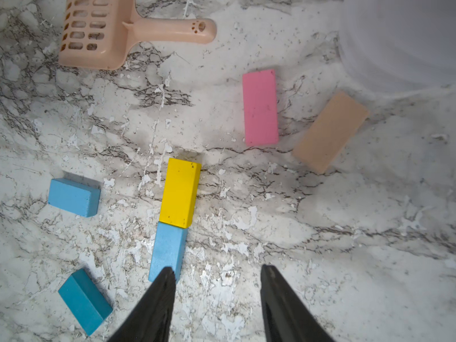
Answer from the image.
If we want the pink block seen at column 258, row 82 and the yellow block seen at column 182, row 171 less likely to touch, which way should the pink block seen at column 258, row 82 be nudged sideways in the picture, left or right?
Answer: Right
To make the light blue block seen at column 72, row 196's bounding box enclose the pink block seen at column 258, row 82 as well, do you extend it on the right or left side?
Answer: Right
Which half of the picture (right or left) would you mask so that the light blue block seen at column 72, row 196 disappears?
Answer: Left
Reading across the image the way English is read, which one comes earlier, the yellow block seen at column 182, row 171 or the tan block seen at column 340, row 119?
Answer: The yellow block
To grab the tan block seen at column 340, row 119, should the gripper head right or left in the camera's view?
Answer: Right
